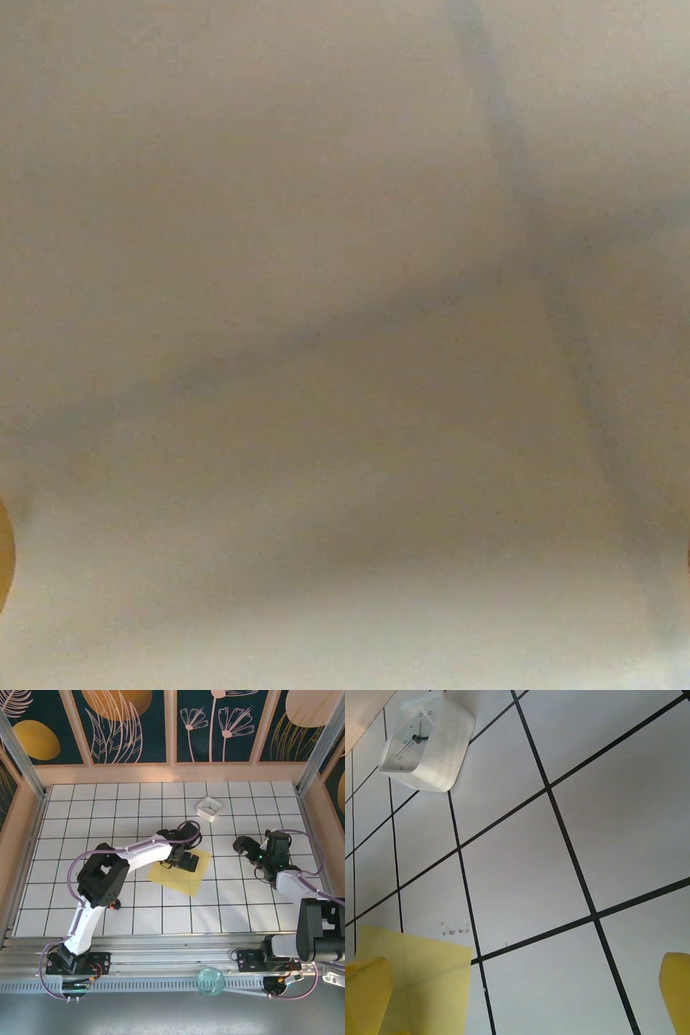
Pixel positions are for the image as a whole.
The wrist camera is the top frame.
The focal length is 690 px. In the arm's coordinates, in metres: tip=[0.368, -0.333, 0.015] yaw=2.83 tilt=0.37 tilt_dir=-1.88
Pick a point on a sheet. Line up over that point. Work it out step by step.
Sheet: pixel (308, 202)
Where the gripper would land: (349, 504)
Offset right in the image ≈ -0.006 m
Offset up in the image ≈ 0.043 m
Image right, in the arm's axes = (cos(yaw), sin(yaw)) = (cos(2.83), sin(2.83)) = (-0.952, 0.307)
Image up, in the arm's axes = (-sin(yaw), cos(yaw)) = (-0.307, -0.952)
Move = offset right × image right + offset up × image up = -0.006 × (-0.952, 0.307) + 0.043 × (-0.307, -0.952) = (-0.007, -0.043) m
New position = tip + move = (0.368, -0.333) + (-0.007, -0.043) = (0.361, -0.376) m
Length of the move = √((-0.007)² + (-0.043)²) = 0.044 m
Lined up before moving (within 0.02 m)? 0.044 ≥ 0.02, so no
